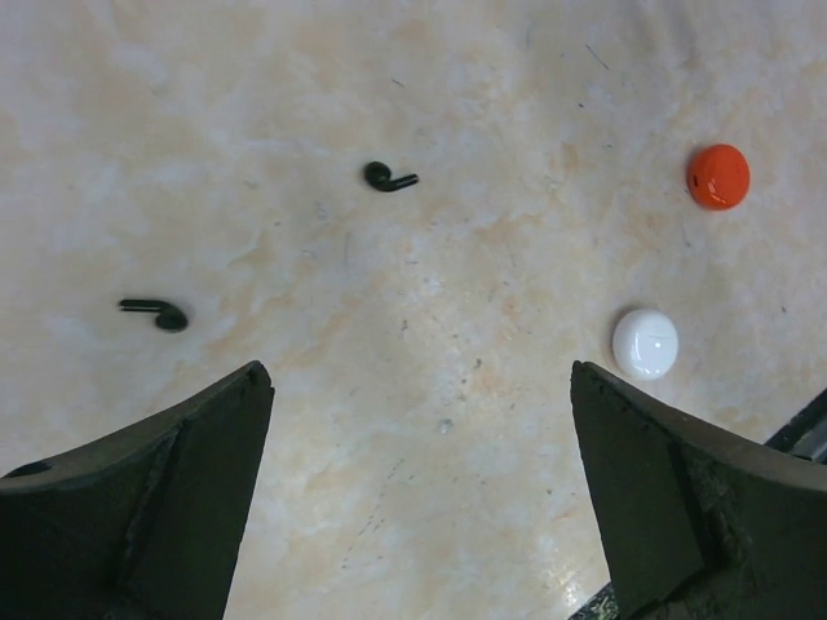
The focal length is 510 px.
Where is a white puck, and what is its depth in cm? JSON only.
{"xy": [645, 342], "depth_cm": 33.7}
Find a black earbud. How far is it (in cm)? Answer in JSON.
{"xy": [379, 176], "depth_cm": 28.7}
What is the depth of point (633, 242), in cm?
36.0
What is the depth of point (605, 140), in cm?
35.2
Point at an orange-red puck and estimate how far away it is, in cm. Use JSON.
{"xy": [717, 176], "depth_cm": 36.5}
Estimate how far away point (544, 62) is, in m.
0.335
